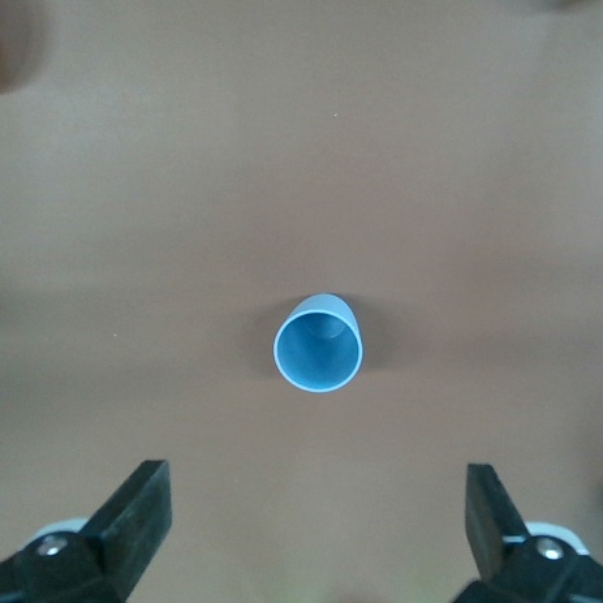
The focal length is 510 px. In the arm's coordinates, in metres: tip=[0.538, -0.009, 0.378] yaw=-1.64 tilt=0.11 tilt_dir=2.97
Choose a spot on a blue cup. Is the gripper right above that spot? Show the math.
Blue cup: at (319, 352)
Going straight down, the gripper lands at: (345, 270)
Error right in the picture ≈ -0.028 m
Error up in the picture ≈ -0.081 m
Picture right, in the arm's axes = (cos(yaw), sin(yaw)) = (cos(-1.64), sin(-1.64)) = (-0.069, -0.998)
Picture up, in the arm's axes = (-sin(yaw), cos(yaw)) = (0.998, -0.069)
Move = error right × picture right + error up × picture up = -0.028 × (-0.069, -0.998) + (-0.081) × (0.998, -0.069) = (-0.079, 0.034) m
New position = tip + move = (0.538, -0.009) + (-0.079, 0.034) = (0.459, 0.025) m
Length of the move = √((-0.079)² + 0.034²) = 0.086 m
Lined up (within 0.02 m)? 0.086 ≥ 0.02, so no
